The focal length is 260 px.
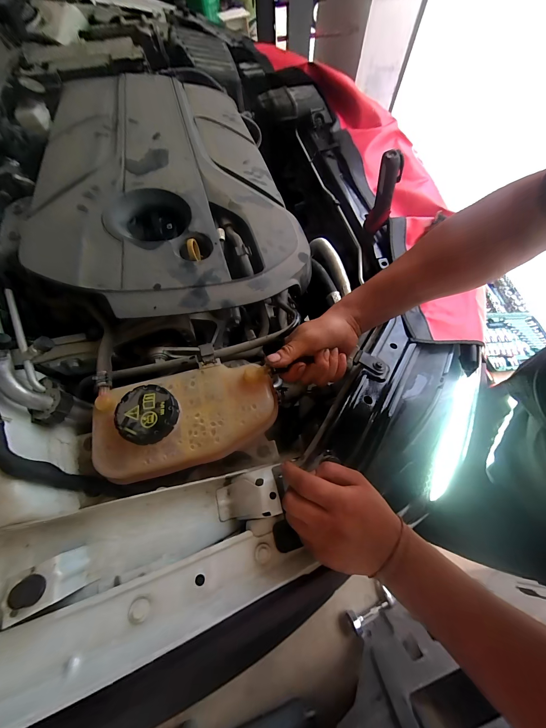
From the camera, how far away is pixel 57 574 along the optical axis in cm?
23.7

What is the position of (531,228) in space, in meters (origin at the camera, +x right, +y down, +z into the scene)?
(0.277, -0.145, 0.281)

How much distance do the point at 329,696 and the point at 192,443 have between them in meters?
1.134

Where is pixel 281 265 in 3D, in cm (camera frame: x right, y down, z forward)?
(1.3, -15.9, 42.0)

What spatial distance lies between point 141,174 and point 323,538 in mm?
589

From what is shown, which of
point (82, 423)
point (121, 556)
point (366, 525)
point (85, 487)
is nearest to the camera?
point (366, 525)

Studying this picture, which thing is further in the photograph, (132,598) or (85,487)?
(85,487)

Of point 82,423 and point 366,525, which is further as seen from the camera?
point 82,423

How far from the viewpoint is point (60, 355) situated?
0.390 meters

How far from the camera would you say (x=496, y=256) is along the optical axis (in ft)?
0.993

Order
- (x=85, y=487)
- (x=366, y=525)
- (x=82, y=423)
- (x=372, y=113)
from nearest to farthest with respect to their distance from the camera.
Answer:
(x=366, y=525)
(x=85, y=487)
(x=82, y=423)
(x=372, y=113)

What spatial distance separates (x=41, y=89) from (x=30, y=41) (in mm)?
223

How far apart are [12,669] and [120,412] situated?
0.755 feet

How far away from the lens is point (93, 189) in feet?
1.362

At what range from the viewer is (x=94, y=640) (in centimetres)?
24.0

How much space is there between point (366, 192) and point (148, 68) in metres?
0.633

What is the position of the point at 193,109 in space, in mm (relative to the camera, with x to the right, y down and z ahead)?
(-166, -528, 545)

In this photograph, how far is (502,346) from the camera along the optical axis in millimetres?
1360

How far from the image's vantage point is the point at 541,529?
14.04 inches

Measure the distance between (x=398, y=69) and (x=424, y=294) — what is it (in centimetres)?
209.6

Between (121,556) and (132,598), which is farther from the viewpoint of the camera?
(121,556)

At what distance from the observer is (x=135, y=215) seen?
0.437 metres

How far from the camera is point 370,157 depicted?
2.179 ft
